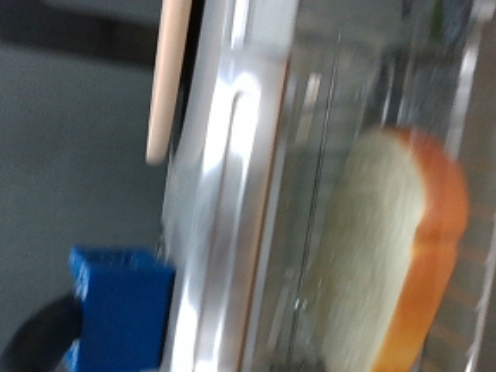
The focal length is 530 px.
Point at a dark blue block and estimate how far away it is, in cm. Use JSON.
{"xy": [121, 284], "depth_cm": 23.8}
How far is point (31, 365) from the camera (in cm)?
17.9
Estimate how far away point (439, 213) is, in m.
0.225
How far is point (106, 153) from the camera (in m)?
0.502
